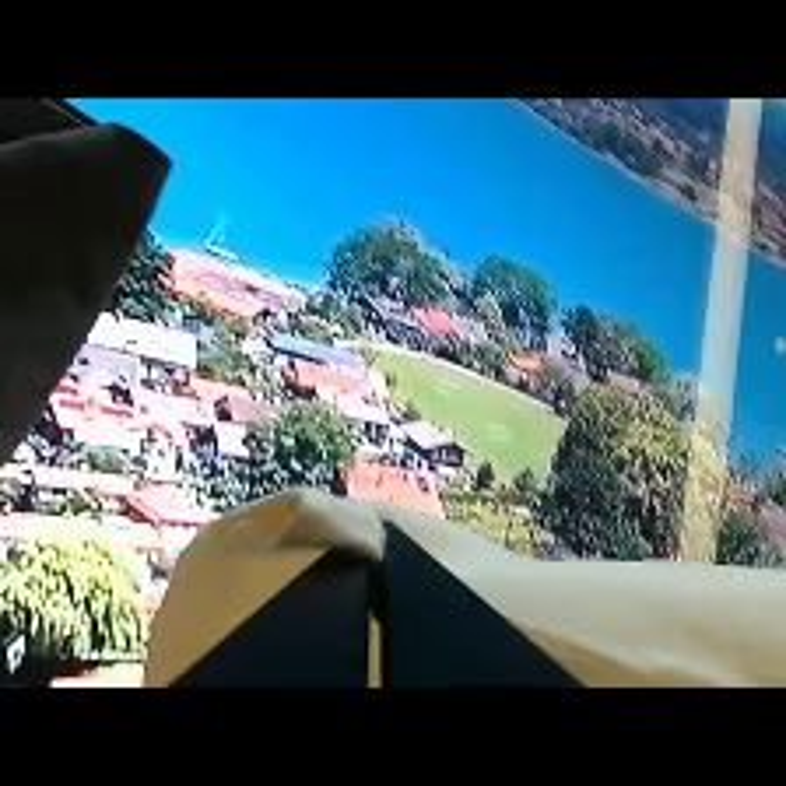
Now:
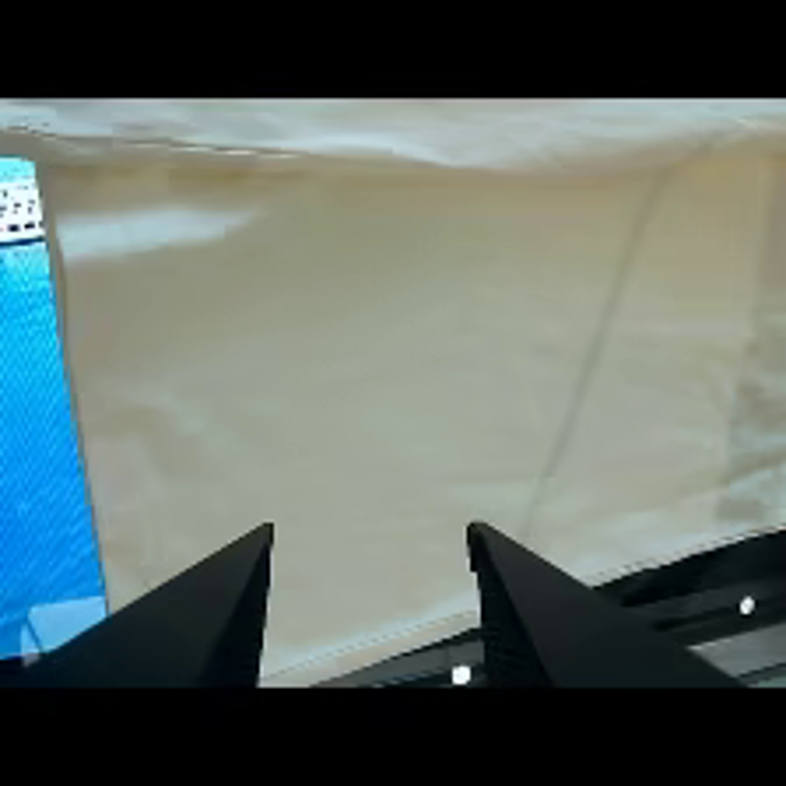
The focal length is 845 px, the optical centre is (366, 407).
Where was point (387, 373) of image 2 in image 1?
out of view
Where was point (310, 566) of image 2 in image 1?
out of view
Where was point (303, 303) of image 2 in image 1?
out of view
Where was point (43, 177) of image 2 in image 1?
out of view
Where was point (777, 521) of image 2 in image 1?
out of view
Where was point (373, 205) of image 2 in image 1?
out of view
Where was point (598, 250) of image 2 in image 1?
out of view
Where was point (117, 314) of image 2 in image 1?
out of view
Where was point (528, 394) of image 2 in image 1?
out of view
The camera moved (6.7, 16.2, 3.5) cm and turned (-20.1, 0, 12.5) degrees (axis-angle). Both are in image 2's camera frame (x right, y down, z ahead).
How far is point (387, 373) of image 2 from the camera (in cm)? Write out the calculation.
Match in image 1: out of view, so can't triangulate
Depth ≈ 34.4 cm
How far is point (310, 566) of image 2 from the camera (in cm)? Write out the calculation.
Match in image 1: out of view, so can't triangulate
Depth ≈ 34.0 cm
